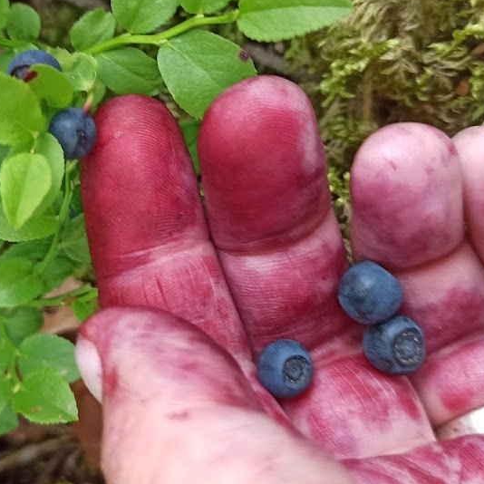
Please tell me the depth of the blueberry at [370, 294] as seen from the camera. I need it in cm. About 19 cm.
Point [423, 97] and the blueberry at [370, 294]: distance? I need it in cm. About 4 cm.
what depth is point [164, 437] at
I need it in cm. About 14 cm.
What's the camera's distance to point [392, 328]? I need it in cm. About 19 cm.
